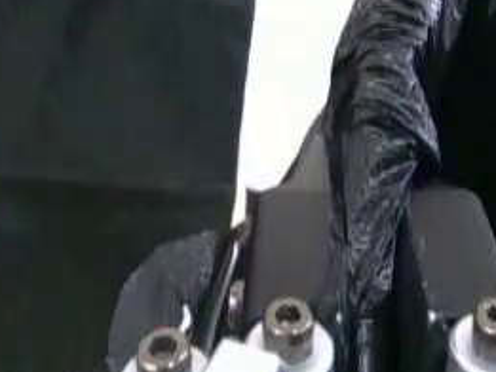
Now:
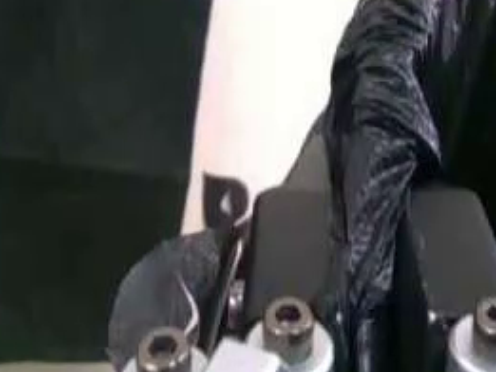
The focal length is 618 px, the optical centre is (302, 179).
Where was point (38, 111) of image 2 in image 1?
[85, 134]
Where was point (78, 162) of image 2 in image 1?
[125, 184]
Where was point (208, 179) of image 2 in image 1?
[250, 195]
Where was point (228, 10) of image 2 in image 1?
[268, 24]
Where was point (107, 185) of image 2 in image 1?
[153, 205]
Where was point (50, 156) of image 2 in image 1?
[97, 179]
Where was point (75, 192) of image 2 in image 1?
[121, 214]
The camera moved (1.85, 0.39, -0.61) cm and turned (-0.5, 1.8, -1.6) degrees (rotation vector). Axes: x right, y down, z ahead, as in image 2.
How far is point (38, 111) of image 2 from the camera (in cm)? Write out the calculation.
Same point in image 1: (85, 134)
Lens distortion: small, but non-square pixels can throw off triangulation
Estimated depth ≈ 37.5 cm
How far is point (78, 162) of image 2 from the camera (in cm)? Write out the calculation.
Same point in image 1: (125, 184)
Lens distortion: small
Corrected for the turn = (125, 184) rotated by (0.5, -1.8, 1.6) degrees = (104, 173)
Parallax in x = 104 − 78 = 26 px
Pixels from centre = 104 − 302 = -198 px
Depth = (focal length × move right − pixels from centre × move ahead) / parallax = (618 × 1.85 − (-198) × (-0.61)) / 26 = (1143.3 − 120.78) / 26 = 1022.52 / 26 = 39.3 cm
